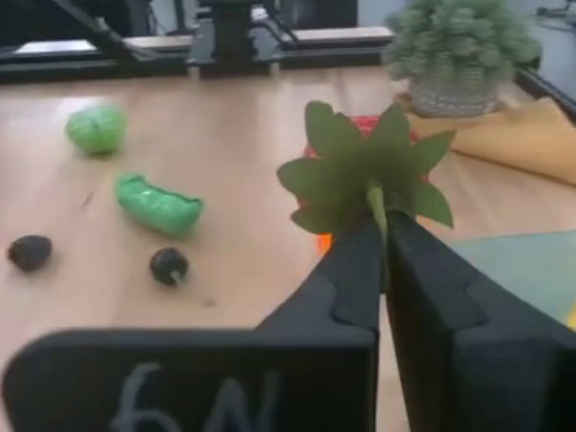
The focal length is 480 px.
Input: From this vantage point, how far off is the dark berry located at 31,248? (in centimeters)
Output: 32.3 centimeters
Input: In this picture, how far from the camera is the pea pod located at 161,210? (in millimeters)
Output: 346 millimeters
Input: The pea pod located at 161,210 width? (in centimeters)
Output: 2.9 centimeters
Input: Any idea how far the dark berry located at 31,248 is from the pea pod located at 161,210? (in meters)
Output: 0.088 meters
